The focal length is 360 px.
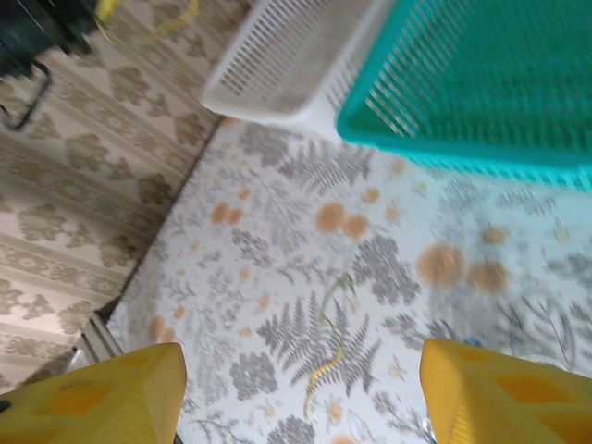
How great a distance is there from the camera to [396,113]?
0.372 meters

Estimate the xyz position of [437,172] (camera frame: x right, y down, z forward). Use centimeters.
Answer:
(14.4, -5.1, 37.5)

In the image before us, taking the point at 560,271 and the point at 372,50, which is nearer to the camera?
the point at 560,271

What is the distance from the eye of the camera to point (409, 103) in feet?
1.245

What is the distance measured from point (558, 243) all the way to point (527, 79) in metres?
0.175

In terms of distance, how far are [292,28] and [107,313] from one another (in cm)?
62.6

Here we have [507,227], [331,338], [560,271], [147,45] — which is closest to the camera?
[560,271]

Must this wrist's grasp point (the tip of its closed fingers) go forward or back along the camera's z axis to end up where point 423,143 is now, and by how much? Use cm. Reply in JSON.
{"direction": "forward", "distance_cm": 17.8}

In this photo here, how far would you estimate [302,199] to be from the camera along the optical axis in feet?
1.570

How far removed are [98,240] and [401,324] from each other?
58.5 centimetres

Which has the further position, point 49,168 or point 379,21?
point 49,168

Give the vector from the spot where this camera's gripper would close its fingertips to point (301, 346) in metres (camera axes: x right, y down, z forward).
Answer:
(0.001, 0.098, 0.293)

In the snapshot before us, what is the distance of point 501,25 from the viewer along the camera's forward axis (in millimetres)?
398

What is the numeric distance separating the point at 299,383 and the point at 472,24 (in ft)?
1.461

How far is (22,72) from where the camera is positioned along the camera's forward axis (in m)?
0.300

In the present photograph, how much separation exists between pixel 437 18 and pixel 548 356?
343 millimetres

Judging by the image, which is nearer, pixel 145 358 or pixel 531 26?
pixel 145 358

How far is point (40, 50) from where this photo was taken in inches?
11.59

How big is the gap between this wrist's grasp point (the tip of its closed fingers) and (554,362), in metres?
0.252

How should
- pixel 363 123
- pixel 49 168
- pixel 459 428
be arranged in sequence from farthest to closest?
pixel 49 168, pixel 363 123, pixel 459 428

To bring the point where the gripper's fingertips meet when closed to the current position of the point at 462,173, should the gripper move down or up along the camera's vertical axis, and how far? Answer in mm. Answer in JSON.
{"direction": "up", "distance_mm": 84}

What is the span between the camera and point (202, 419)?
1.398 ft

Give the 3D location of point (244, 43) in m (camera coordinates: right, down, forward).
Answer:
(-0.085, -0.281, 0.564)

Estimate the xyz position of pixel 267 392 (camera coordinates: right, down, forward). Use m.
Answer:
(-0.033, 0.184, 0.387)

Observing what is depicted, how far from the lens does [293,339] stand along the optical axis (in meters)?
0.396

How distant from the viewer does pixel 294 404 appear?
0.362 m

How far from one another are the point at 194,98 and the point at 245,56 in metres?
0.205
